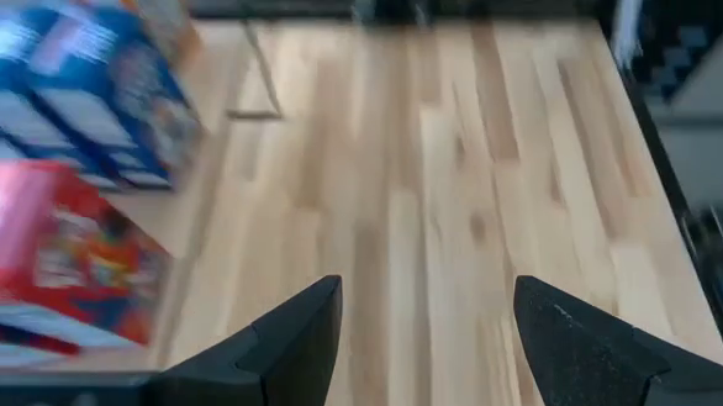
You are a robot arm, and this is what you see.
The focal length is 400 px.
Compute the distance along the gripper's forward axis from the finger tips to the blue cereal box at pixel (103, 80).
0.165 m.
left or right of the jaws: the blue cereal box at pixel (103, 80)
Left.
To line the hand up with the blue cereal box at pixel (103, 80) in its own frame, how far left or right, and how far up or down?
Left: 0.194 m; up: 0.056 m.
